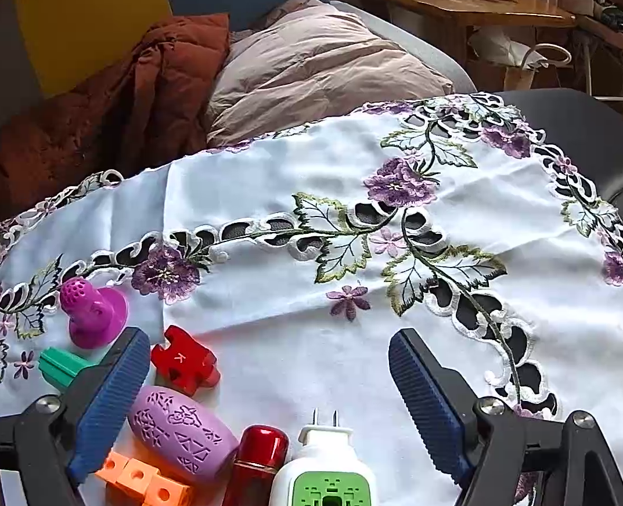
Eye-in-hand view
- What is the depth value of point (206,362)?
- about 0.208 m
- How far is point (492,87) from where the picture was taken?
- about 0.775 m
- How far away does point (113,409) sit from the point where this was shot?
- about 0.081 m
